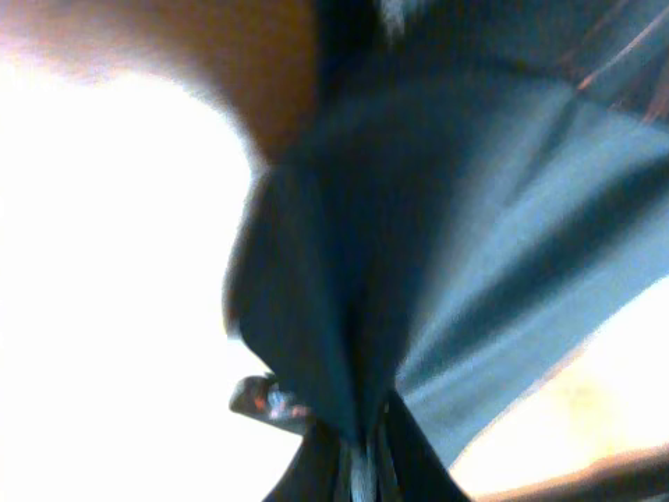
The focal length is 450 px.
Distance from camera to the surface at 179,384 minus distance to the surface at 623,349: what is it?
About -72 millimeters.
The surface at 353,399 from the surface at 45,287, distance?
About 83 millimeters.
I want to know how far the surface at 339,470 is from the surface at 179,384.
About 96 millimeters.
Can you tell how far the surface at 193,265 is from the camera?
About 120 millimeters.
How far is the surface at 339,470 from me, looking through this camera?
About 66 millimeters.
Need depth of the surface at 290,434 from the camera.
About 181 millimeters.
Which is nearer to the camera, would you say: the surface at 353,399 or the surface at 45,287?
The surface at 353,399.
